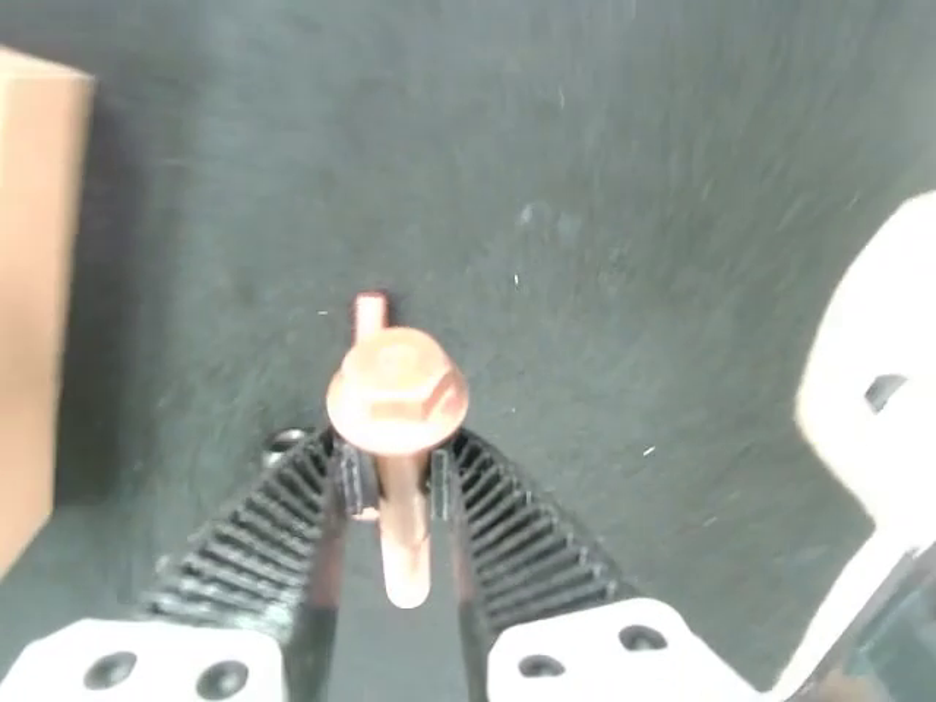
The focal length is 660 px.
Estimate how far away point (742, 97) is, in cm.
18.6
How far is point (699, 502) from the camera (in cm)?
22.8
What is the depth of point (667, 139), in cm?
19.0
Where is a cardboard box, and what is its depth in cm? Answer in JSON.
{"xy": [34, 294], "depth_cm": 18.8}
